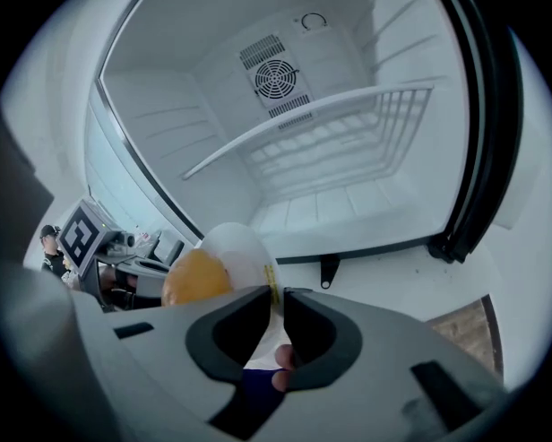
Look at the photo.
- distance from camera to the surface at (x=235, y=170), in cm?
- Close to 30.7 centimeters.
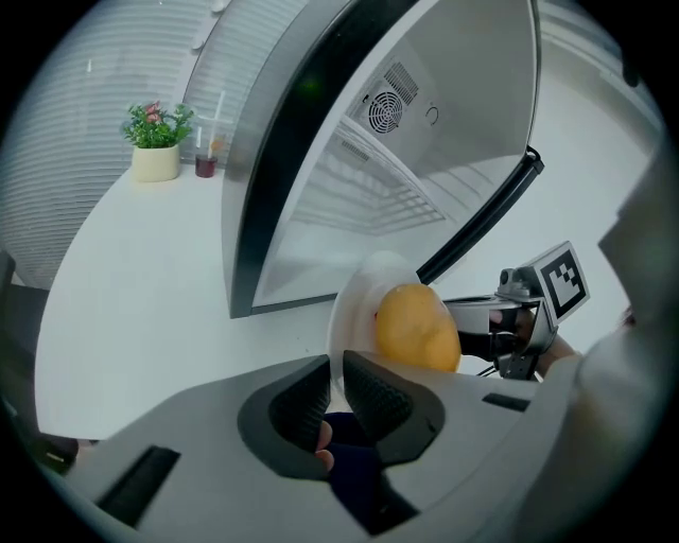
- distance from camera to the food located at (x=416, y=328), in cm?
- Close to 10.5 centimeters.
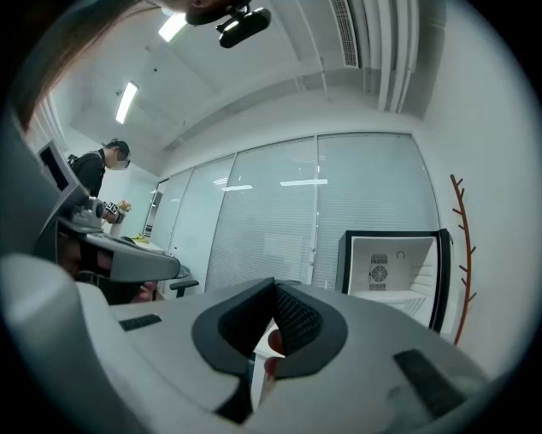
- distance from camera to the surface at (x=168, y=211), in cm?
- Close to 215.4 centimeters.
